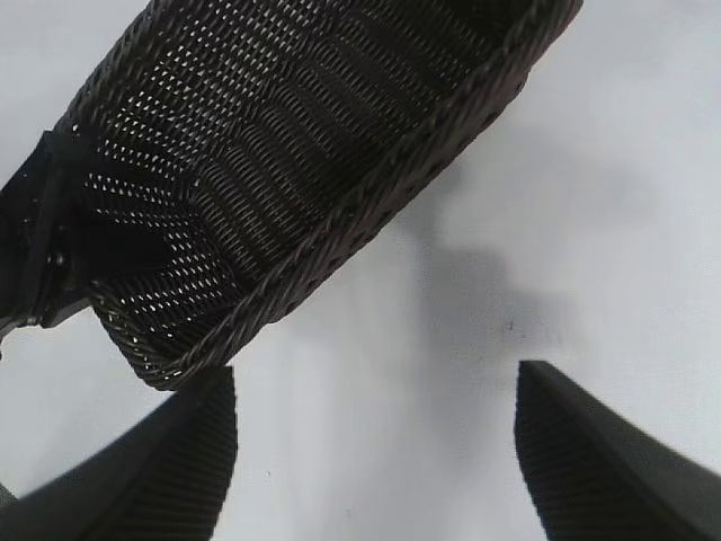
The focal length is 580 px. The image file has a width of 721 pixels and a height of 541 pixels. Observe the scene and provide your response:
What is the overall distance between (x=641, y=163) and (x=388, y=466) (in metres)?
0.206

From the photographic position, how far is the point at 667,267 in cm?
28.0

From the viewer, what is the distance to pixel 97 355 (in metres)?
0.426

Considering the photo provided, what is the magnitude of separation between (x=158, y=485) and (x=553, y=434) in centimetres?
6.4

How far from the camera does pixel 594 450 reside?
0.083m

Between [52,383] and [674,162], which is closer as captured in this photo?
[674,162]

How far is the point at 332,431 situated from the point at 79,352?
0.724ft

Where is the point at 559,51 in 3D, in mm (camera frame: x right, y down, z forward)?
(111, -118, 331)

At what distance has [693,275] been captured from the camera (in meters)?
0.275

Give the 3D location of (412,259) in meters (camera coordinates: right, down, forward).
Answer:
(0.029, 0.001, 0.339)

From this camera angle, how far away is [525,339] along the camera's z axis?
301mm

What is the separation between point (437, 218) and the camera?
338 millimetres

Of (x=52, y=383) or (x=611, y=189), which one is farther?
(x=52, y=383)

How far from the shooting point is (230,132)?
0.366 meters

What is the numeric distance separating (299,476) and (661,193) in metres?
0.247

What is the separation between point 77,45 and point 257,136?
274 mm

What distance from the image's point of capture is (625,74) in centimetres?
31.1

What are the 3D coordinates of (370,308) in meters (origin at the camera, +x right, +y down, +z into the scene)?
(0.003, 0.030, 0.343)

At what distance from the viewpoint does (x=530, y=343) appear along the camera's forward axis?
30.0 cm

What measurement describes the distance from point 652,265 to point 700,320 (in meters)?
0.032
